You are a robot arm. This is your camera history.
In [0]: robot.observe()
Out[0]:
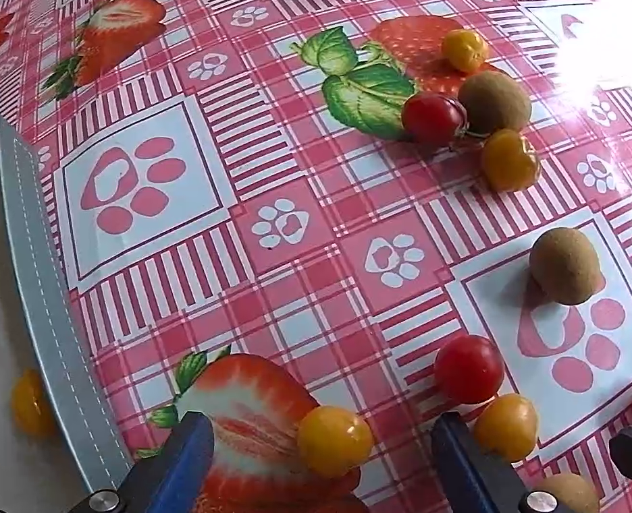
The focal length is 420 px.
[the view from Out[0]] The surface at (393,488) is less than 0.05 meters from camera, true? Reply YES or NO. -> NO
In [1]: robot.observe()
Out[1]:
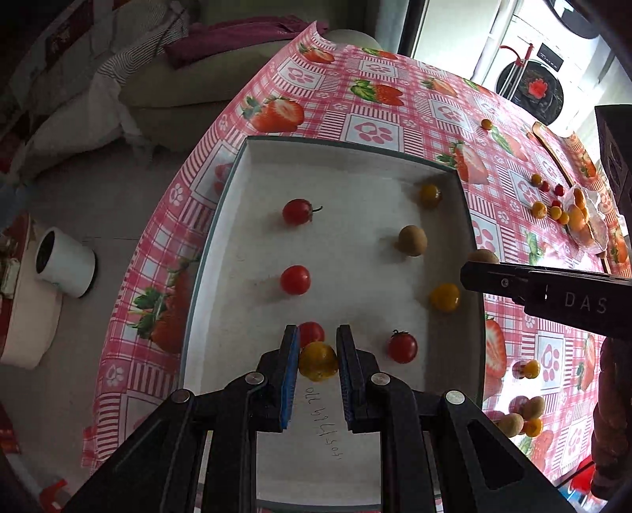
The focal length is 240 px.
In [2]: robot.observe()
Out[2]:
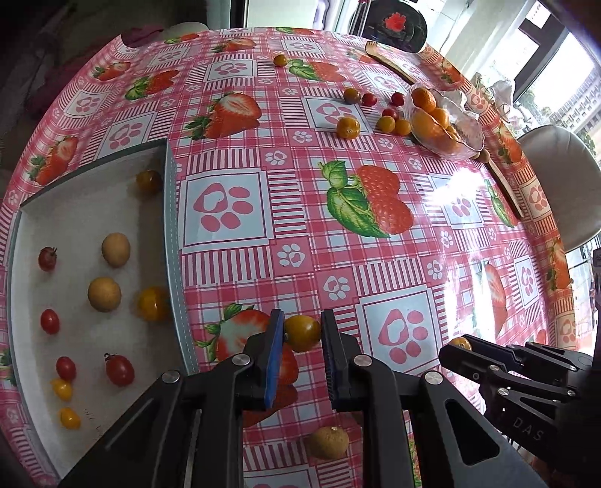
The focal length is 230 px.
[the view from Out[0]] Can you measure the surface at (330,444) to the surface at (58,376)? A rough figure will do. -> Around 0.08 meters.
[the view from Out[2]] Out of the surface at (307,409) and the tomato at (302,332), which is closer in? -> The tomato at (302,332).
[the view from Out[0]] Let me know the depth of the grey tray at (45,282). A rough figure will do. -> About 0.12 meters.
